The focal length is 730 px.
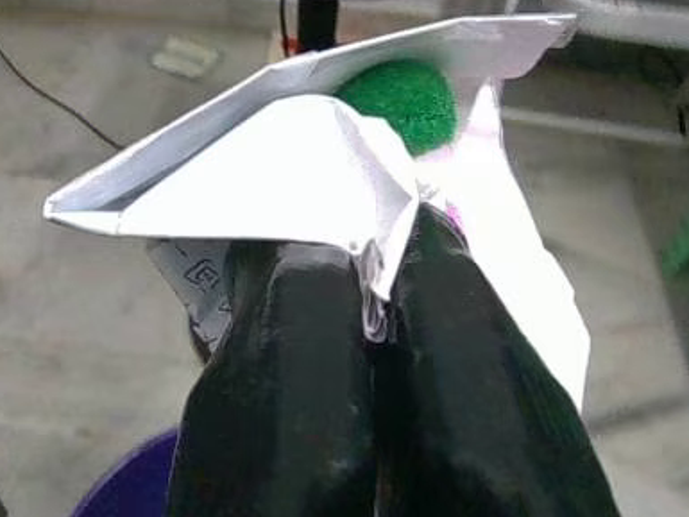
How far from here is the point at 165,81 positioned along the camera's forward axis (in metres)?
1.254

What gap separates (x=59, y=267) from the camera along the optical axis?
983 millimetres

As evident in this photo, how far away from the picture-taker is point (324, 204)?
8.4 cm

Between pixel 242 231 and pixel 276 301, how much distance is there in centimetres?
1.9

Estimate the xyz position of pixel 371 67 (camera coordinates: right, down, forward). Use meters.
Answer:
(0.004, -0.031, 0.118)

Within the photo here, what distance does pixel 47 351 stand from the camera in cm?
90.6

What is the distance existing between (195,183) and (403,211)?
0.027 meters

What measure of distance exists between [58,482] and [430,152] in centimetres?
81.6

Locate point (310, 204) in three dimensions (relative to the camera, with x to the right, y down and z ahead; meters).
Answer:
(-0.004, -0.006, 0.085)

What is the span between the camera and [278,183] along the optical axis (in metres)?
0.088

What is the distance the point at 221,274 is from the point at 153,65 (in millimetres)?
1278

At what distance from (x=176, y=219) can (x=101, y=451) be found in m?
0.829

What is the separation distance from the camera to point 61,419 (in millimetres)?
857

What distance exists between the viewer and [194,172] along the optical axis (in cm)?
9.2

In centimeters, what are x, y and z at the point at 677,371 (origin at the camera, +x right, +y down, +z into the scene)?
(42.6, 14.3, 98.6)

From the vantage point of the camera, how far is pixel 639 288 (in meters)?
1.061

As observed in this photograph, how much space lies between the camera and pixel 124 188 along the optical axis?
96 millimetres
